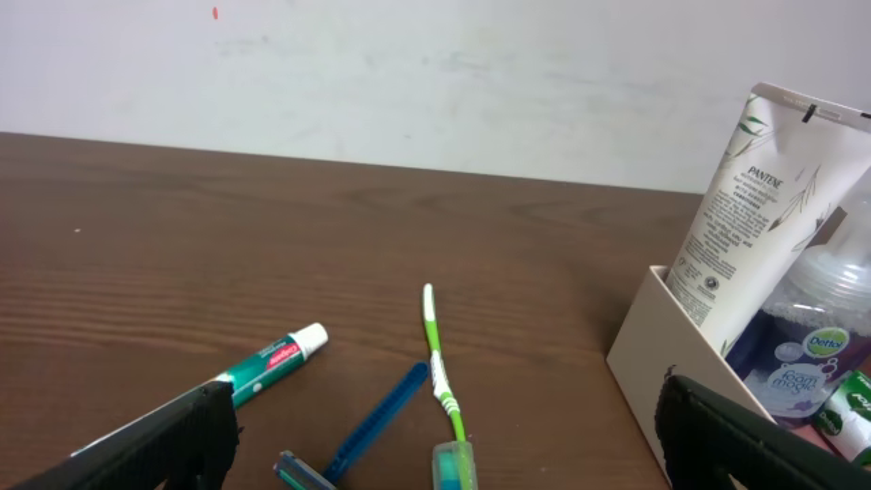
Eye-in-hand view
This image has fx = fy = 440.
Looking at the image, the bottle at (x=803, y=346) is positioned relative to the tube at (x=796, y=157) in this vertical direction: down.
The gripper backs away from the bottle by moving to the left.
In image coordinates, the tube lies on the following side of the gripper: right.
